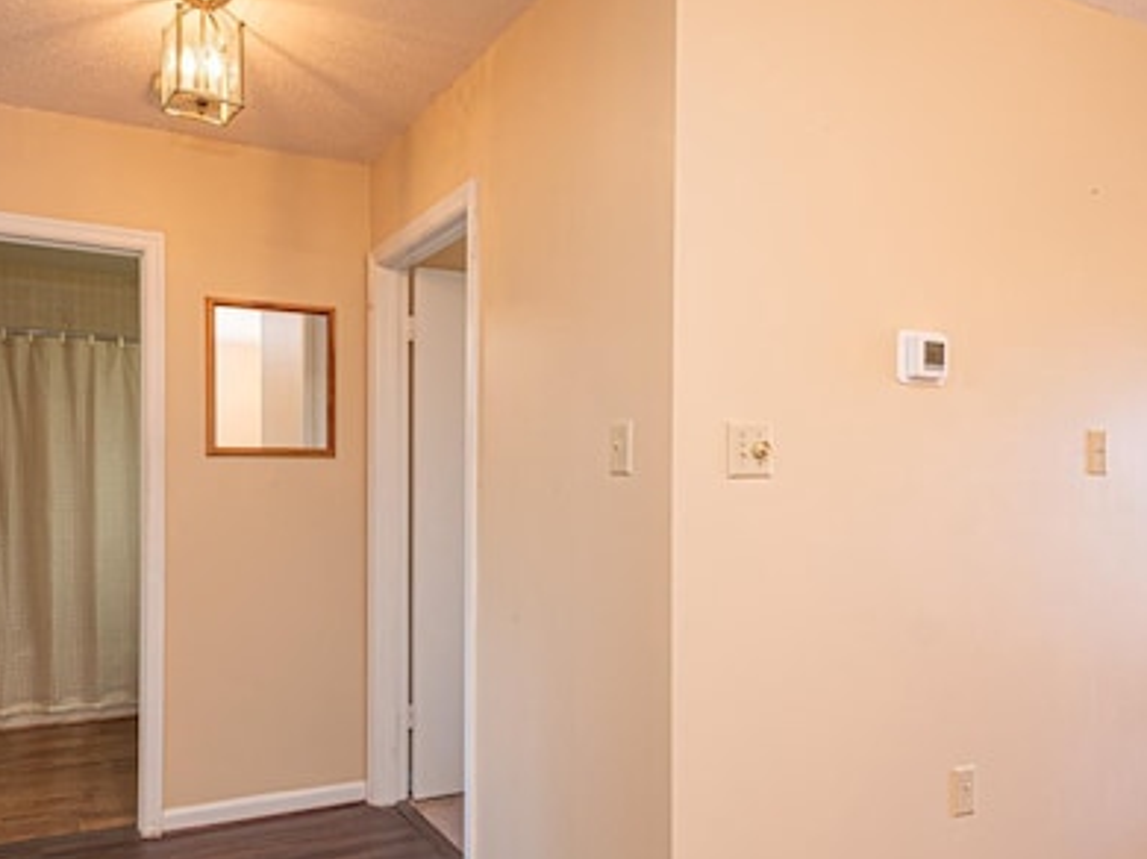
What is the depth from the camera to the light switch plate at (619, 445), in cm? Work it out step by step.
Edge pixels: (622, 421), (622, 477)
Physical size parallel to the image plane ≈ 11.9 cm
Size in pixels = 477 - 421 = 56 px
Focal length ≈ 880 px
Distance = focal length * physical size / size in pixels = 880 * 11.9 / 56 = 187.0 cm
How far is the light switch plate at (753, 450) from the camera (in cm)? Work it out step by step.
Edge pixels: (749, 424), (749, 478)
Physical size parallel to the image plane ≈ 11.0 cm
Size in pixels = 478 - 424 = 54 px
Distance = focal length * physical size / size in pixels = 880 * 11.0 / 54 = 179.3 cm
